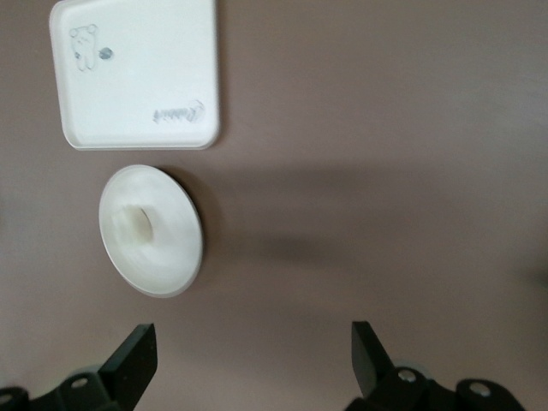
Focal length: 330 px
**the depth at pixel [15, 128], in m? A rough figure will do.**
0.62

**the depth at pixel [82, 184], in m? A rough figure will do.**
0.57

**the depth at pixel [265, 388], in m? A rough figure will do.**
0.48

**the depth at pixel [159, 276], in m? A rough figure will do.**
0.50

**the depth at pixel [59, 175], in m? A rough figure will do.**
0.59

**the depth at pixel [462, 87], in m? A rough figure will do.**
0.31

